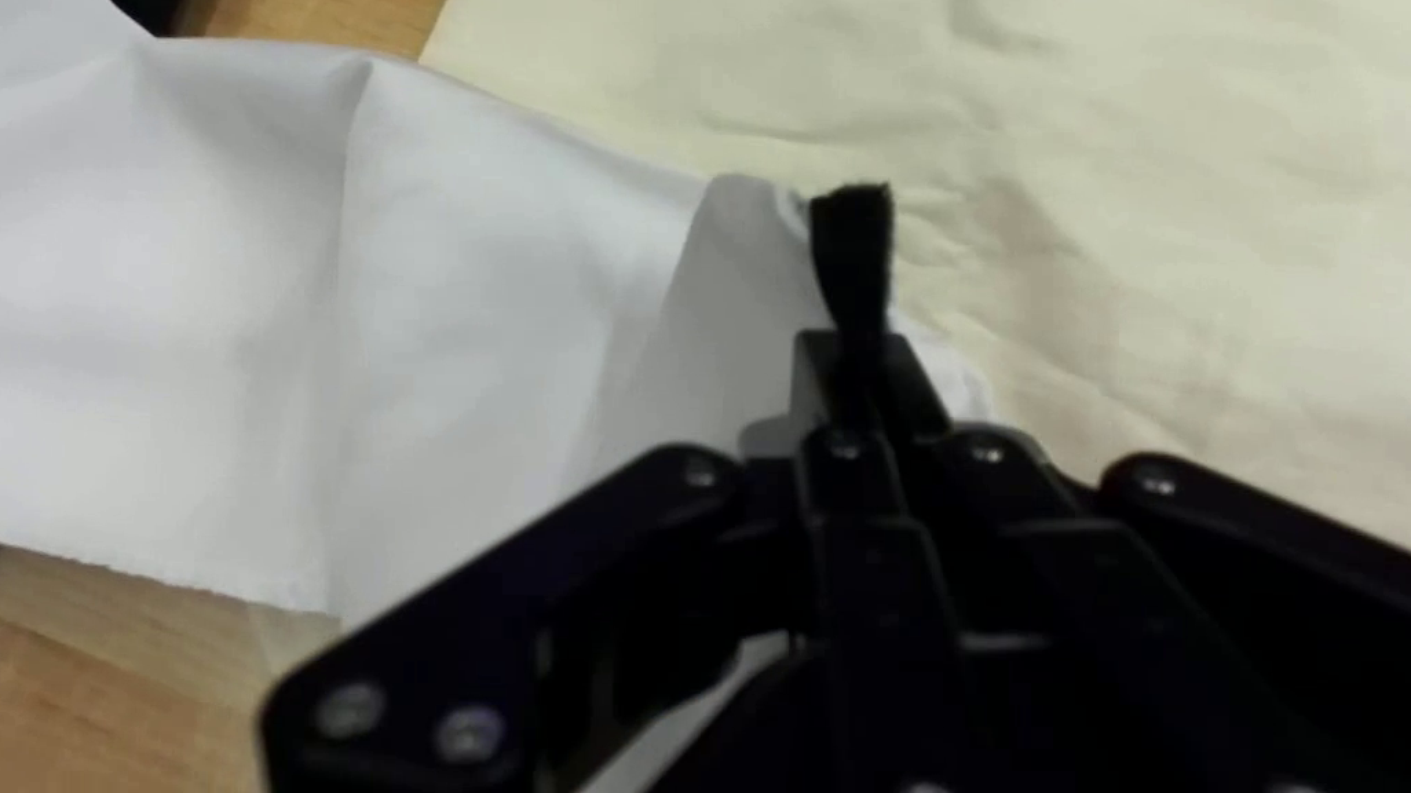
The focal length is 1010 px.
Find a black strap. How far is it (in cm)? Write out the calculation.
Pixel: (854, 249)
Edge pixels: (815, 271), (889, 271)
Span in pixels = 889 − 815 = 74 px
Actual span ≈ 1.1 cm
Depth = focal length × actual span ÷ span in pixels = 1010 × 1.1 ÷ 74 = 15.0 cm
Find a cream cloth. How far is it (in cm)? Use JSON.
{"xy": [1174, 77], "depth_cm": 32.4}
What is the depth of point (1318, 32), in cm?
32.9
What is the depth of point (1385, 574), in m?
0.103
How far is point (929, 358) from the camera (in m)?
0.288
